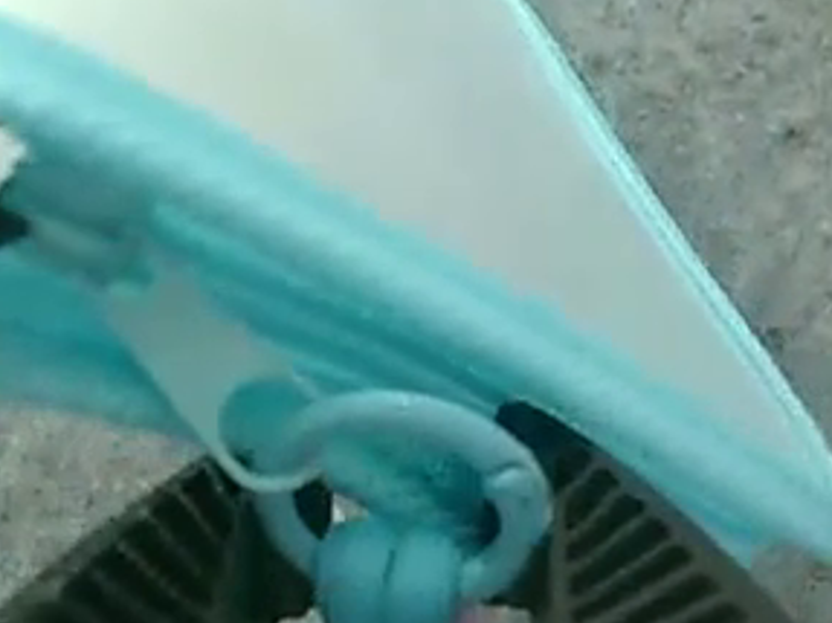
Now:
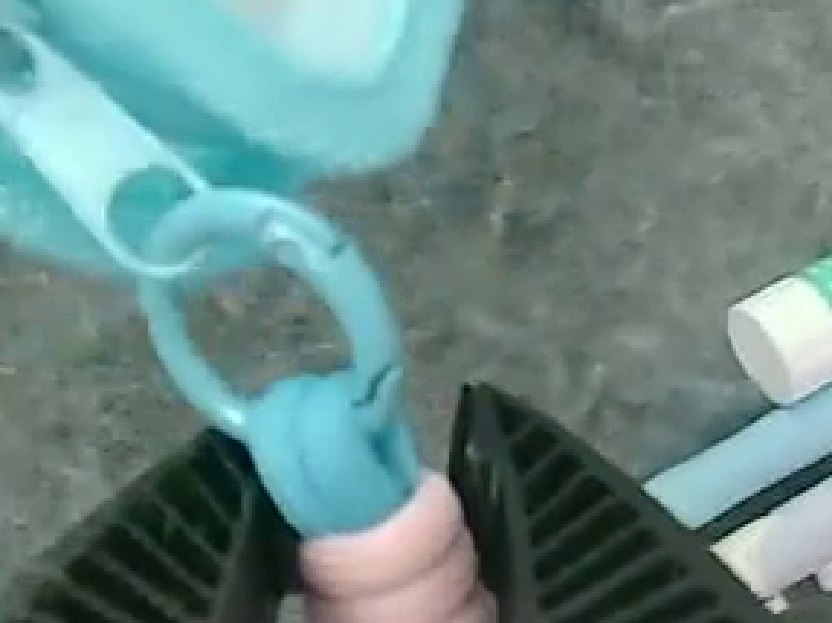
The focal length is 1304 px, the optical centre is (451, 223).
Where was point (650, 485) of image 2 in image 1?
out of view
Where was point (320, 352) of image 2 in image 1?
out of view
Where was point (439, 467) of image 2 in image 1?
out of view
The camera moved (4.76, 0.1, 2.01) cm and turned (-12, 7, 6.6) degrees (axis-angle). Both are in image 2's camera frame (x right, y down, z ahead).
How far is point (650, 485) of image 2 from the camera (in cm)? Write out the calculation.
Match in image 1: out of view, so can't triangulate
Estimated depth ≈ 22.6 cm
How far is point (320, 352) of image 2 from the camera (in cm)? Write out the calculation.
Match in image 1: out of view, so can't triangulate
Estimated depth ≈ 23.1 cm
